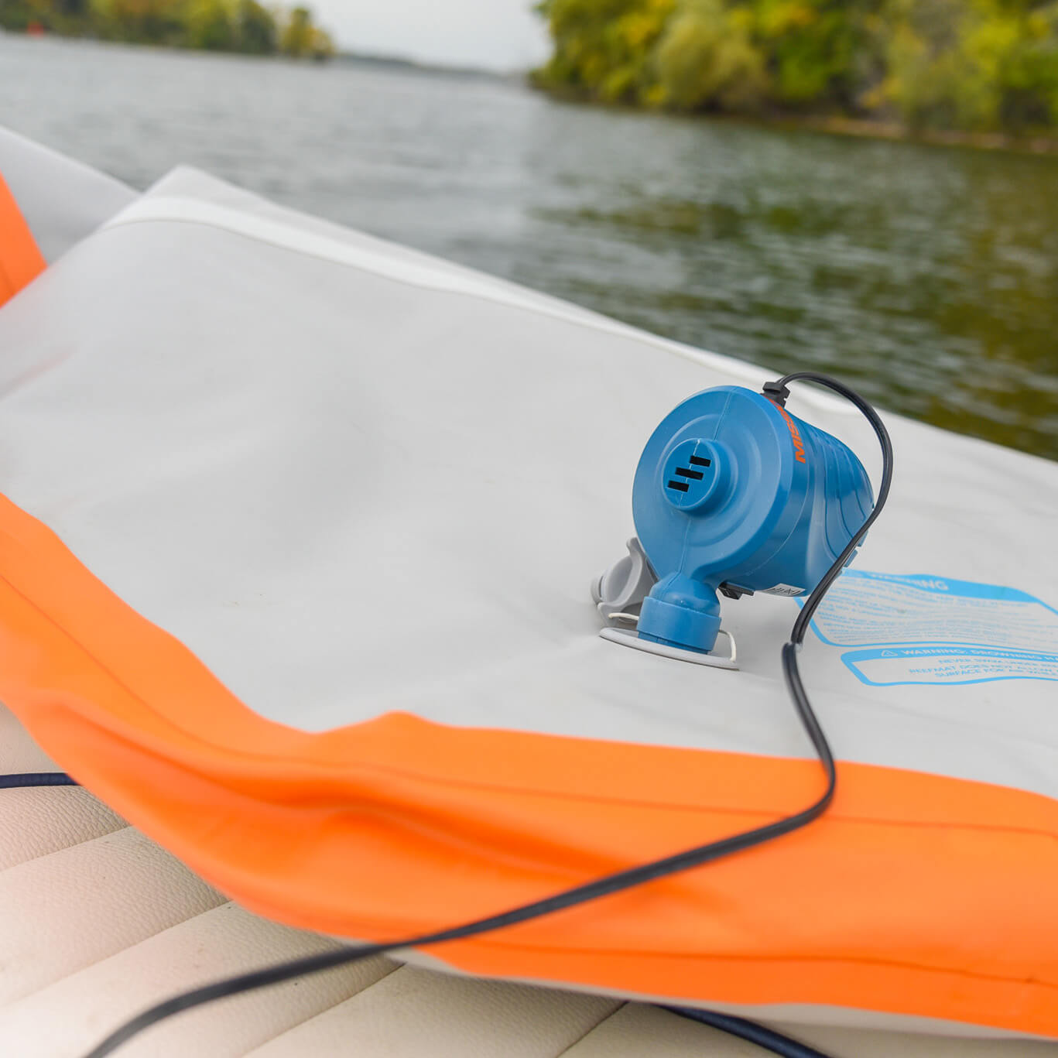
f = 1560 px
Input: i need the depth for the blue air pump
Roughly is fine.
Output: The blue air pump sits about 72 cm away.
Input: Distance, the point at (174, 381) to the blue air pump @ (730, 515)? Roughly is fine.
Output: My estimate is 37 cm.
Input: Could you check if the point at (412, 807) is closer to the camera than 20 cm?
Output: No
Input: how far away is the point at (200, 703) from the point at (412, 807)
Roughly is fine.
Output: roughly 12 cm
Input: I want to know how far the point at (186, 376) is from the camera. Roughly is fine.
Output: 92 cm.
